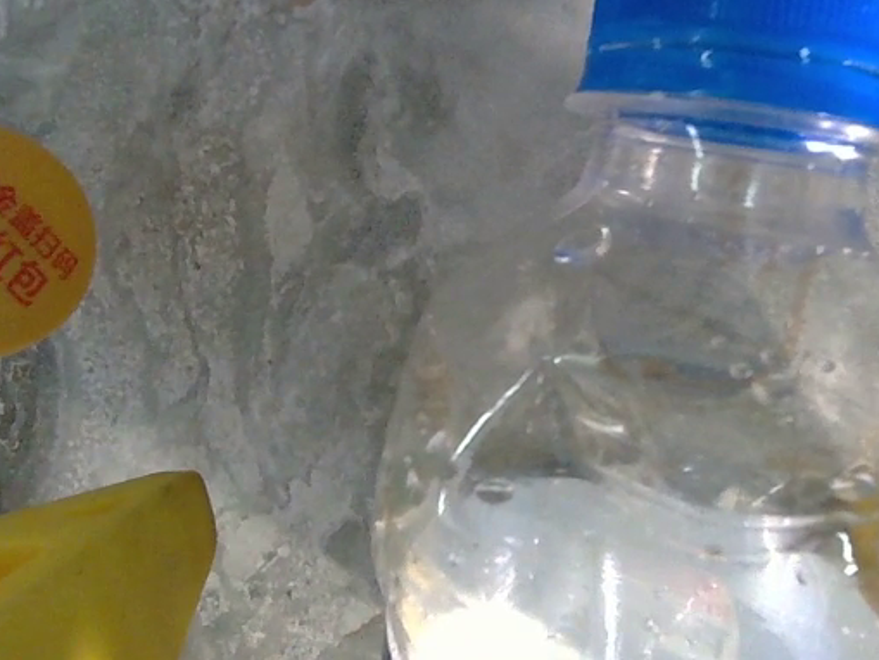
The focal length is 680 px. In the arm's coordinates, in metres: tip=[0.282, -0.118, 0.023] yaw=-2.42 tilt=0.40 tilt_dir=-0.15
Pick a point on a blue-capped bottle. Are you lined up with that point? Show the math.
Blue-capped bottle: pixel (686, 434)
Spot straight below the gripper: (529, 501)
Offset right in the picture ≈ 0.021 m
Offset up in the picture ≈ 0.011 m
Picture right, in the arm's axes = (cos(yaw), sin(yaw)) = (cos(-2.42), sin(-2.42)) = (-0.751, -0.661)
Picture up, in the arm's axes = (-sin(yaw), cos(yaw)) = (0.661, -0.751)
Move = offset right × picture right + offset up × picture up = 0.021 × (-0.751, -0.661) + 0.011 × (0.661, -0.751) = (-0.009, -0.022) m
Target = tip + move = (0.282, -0.118) + (-0.009, -0.022) = (0.273, -0.140) m
Length of the move = √((-0.009)² + (-0.022)²) = 0.024 m
Lined up (within 0.02 m)? 0.024 ≥ 0.02, so no
